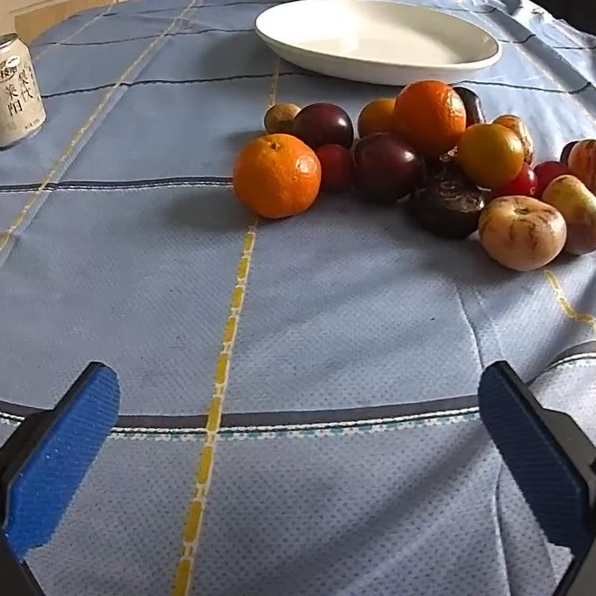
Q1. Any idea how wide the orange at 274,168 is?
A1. 4.7 cm.

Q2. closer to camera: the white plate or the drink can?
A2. The drink can.

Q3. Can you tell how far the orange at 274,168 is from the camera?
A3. 22.2 cm.

